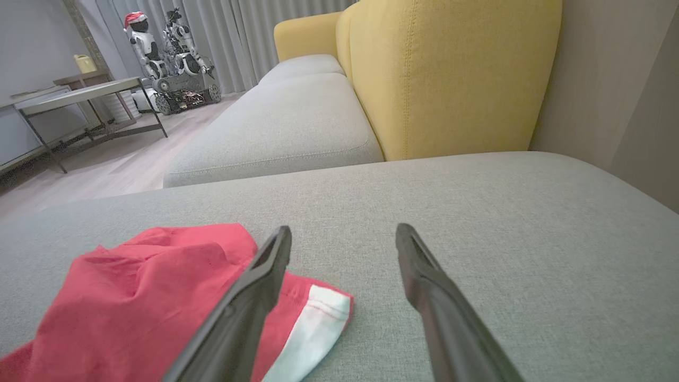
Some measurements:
1. The yellow backrest at <445, 75> and point <232, 306>: distance (millimetres)? No need to be exact. Tell me briefly.
Straight-line distance, the yellow backrest at <445, 75> to point <232, 306>: 537 mm.
2. At what distance from the camera does the yellow backrest at <445, 75> appear (millimetres)? No need to be exact. Use a full sentence.
The depth at the yellow backrest at <445, 75> is 473 mm.
3. What's the z-distance of the table at <80, 95> from the camera (millimetres)? No need to be exact. Use a full sentence.
Seen from the camera, the table at <80, 95> lies at a depth of 1581 mm.
